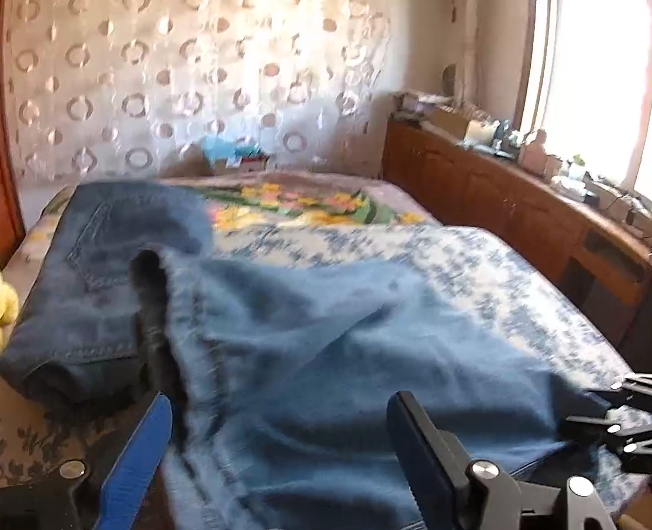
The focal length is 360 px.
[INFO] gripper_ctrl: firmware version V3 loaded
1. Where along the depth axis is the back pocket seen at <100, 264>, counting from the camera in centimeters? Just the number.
27.3
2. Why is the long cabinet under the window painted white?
It isn't white; the long cabinet under the window is brown wood.
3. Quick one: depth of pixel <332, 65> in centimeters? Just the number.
189.8
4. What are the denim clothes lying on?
They are lying on a bed with a floral-patterned cover.
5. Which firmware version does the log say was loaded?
The log says firmware version V3 was loaded.
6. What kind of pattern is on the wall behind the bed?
It has a pattern of rings and dots on a pale background.
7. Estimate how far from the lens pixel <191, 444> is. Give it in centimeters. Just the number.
15.2
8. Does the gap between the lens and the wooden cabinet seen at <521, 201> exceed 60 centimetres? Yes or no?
Yes.
